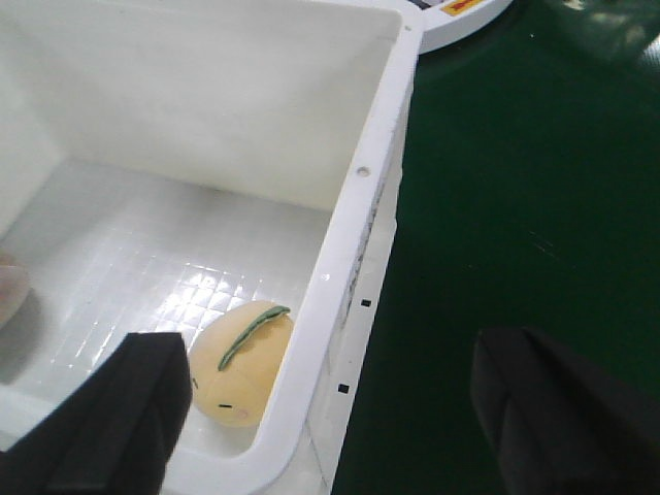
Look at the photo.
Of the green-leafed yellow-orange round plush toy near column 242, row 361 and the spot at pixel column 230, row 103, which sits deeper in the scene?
Of the green-leafed yellow-orange round plush toy near column 242, row 361 and the spot at pixel column 230, row 103, the one with the larger depth is the spot at pixel column 230, row 103.
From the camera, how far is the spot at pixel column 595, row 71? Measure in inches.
The spot at pixel column 595, row 71 has a depth from the camera of 21.6 in.
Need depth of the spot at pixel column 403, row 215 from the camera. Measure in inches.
The distance from the camera to the spot at pixel column 403, row 215 is 17.4 in.
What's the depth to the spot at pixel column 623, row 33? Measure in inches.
The z-distance from the camera to the spot at pixel column 623, row 33 is 23.2 in.
